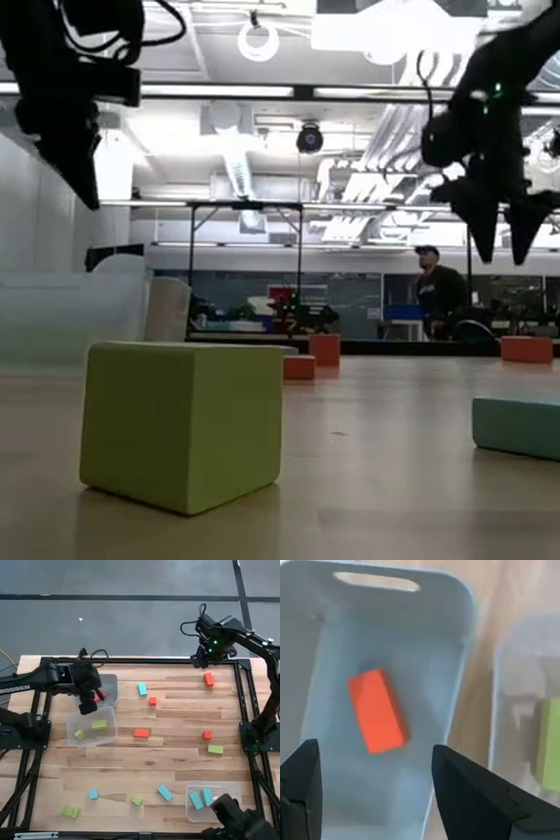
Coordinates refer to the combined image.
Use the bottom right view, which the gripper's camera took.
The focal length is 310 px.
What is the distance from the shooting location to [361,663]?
0.856ft

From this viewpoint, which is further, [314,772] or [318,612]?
[318,612]

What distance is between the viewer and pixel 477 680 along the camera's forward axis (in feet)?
0.818

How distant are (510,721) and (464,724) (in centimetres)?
3.4

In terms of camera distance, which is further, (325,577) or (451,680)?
(451,680)

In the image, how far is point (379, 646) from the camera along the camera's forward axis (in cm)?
25.9

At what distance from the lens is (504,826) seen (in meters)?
0.064

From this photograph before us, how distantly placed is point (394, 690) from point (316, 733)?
3.25 inches

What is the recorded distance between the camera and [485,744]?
0.801 ft

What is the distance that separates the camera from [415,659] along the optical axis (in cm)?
25.4

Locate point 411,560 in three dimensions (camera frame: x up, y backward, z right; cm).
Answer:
(11.6, -25.8, -0.8)

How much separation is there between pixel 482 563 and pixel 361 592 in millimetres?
98

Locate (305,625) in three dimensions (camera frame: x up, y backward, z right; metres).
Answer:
(0.062, -0.241, -0.094)

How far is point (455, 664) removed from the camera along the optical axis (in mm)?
250

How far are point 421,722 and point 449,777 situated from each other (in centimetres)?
16.3

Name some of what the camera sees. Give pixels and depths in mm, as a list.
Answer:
- red block (378, 711): 229 mm

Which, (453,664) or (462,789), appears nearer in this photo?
(462,789)

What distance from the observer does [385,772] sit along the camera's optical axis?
25.8cm
